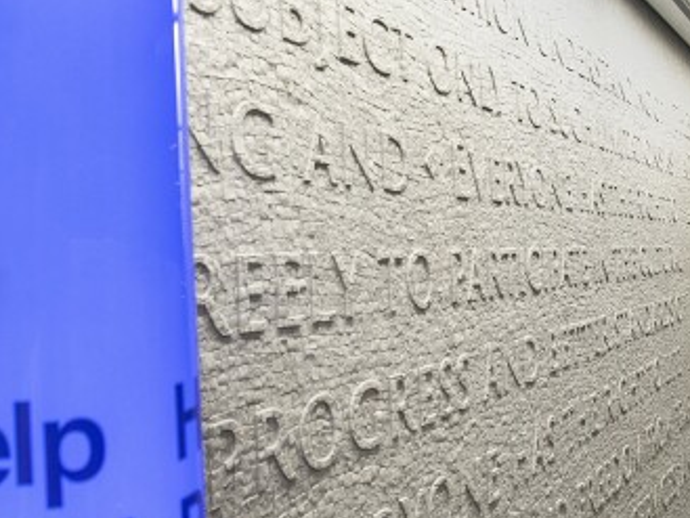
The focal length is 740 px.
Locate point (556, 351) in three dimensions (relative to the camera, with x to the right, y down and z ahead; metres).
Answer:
(0.47, 0.20, 1.77)

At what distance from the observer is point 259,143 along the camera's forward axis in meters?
0.89

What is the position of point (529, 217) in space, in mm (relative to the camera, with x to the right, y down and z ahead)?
(389, -96, 1656)

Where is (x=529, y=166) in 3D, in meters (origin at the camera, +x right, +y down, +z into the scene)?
(0.40, -0.21, 1.68)

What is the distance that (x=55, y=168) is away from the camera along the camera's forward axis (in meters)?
0.37

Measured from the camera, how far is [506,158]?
1564mm

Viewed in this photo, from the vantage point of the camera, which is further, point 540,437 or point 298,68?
point 540,437

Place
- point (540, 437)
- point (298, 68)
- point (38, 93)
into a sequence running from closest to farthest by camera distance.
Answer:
point (38, 93)
point (298, 68)
point (540, 437)

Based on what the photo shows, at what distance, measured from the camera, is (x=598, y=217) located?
2114mm

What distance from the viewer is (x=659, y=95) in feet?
9.71

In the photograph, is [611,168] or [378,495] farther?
[611,168]

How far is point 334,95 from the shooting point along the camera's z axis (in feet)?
3.40

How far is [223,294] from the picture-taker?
2.70 ft

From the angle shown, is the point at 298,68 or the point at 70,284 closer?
the point at 70,284

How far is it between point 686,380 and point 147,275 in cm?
288

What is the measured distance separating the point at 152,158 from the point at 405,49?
89cm

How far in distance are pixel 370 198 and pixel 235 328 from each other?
347 millimetres

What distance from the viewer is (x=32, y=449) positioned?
0.36m

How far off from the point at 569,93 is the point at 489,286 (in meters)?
0.78

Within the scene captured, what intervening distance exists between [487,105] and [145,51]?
119 cm

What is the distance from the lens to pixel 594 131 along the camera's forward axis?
7.06 ft

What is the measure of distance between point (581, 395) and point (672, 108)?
5.74ft

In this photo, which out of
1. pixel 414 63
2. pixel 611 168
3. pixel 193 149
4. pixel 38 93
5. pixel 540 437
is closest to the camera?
pixel 38 93
